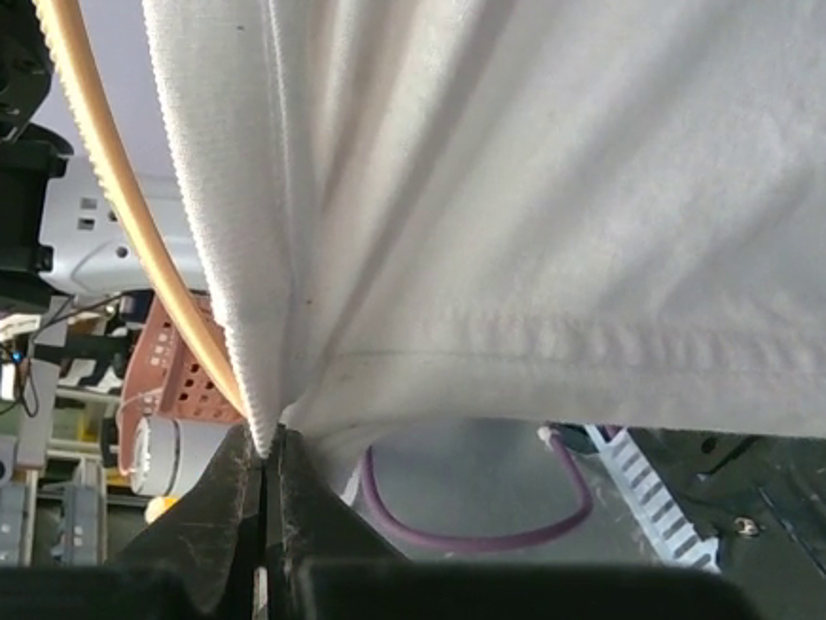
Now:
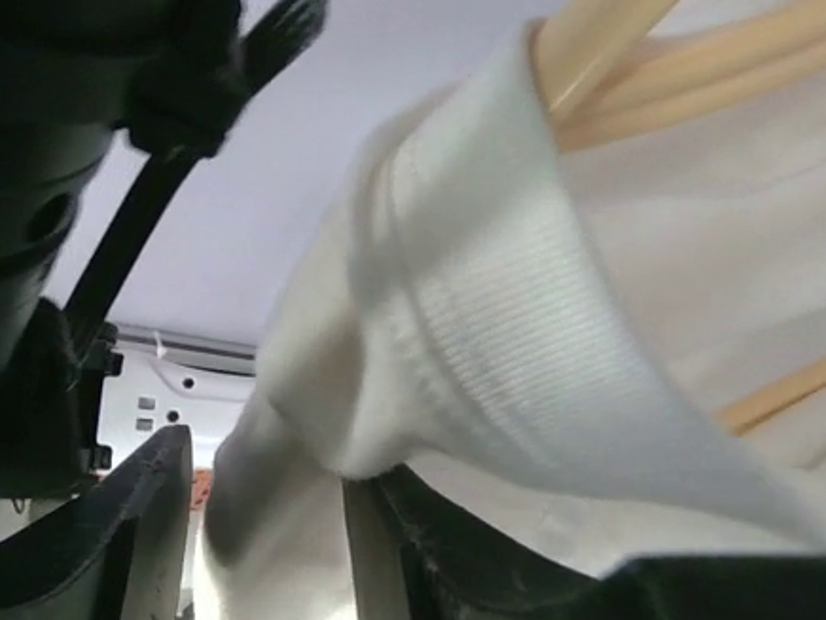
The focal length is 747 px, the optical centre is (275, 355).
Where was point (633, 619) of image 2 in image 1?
on the gripper
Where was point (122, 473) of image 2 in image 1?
on the gripper
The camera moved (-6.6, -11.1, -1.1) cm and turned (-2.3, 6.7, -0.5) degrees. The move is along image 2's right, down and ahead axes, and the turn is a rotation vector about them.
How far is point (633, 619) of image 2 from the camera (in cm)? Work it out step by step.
In image 1: it moves with the camera, so can't triangulate
Depth ≈ 3.7 cm
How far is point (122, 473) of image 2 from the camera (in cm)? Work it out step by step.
In image 1: it moves with the camera, so can't triangulate
Depth ≈ 11.5 cm
